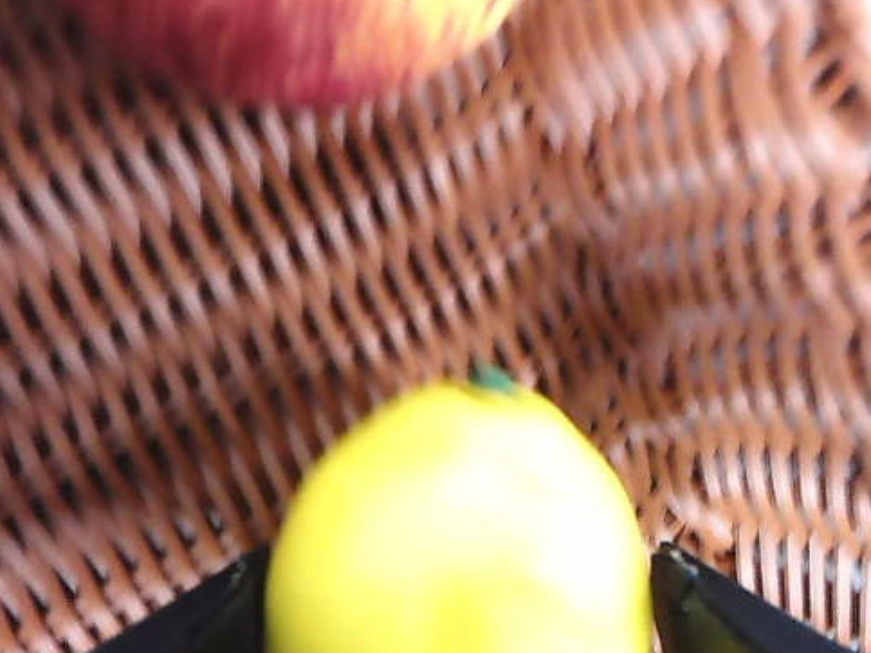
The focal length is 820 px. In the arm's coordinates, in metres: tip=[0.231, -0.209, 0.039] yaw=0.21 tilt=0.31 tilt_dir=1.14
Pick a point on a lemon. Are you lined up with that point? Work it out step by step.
Lemon: pixel (460, 612)
Spot straight below the gripper: (464, 572)
Gap right in the picture ~ -0.005 m
Gap up in the picture ~ 0.003 m
Picture right, in the arm's axes = (cos(yaw), sin(yaw)) = (cos(0.21), sin(0.21)) = (0.978, 0.208)
Picture up, in the arm's axes = (-sin(yaw), cos(yaw)) = (-0.208, 0.978)
Move = gap right * picture right + gap up * picture up = -0.005 * (0.978, 0.208) + 0.003 * (-0.208, 0.978) = (-0.006, 0.002) m
New position = tip + move = (0.231, -0.209) + (-0.006, 0.002) = (0.225, -0.207) m
Distance to move = sqrt((-0.006)**2 + 0.002**2) = 0.006 m
Lined up (within 0.02 m)? 0.006 < 0.02, so yes
